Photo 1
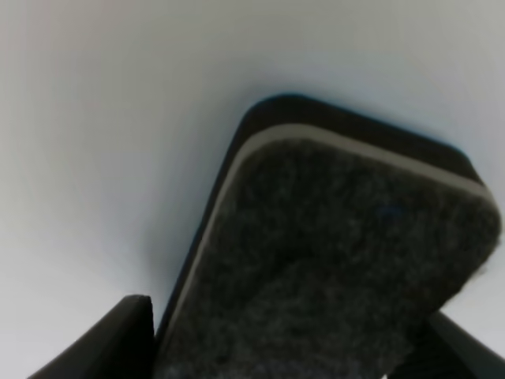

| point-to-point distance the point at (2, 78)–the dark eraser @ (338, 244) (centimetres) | 8.4 |
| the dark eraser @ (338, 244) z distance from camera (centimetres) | 9.1 |
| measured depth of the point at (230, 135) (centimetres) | 10.9 |
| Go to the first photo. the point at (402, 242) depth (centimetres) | 9.0 |
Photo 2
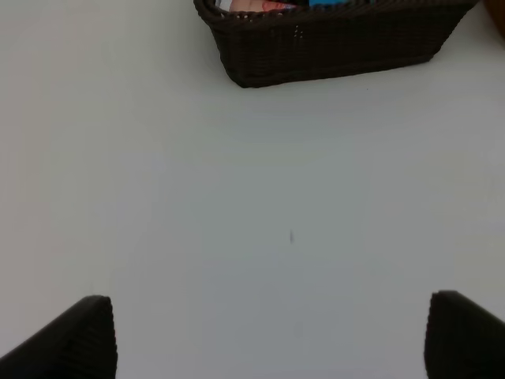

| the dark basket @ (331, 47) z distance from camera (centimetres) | 36.8 |
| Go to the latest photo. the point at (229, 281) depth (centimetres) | 32.5 |
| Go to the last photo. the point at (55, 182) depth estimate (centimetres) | 36.6 |
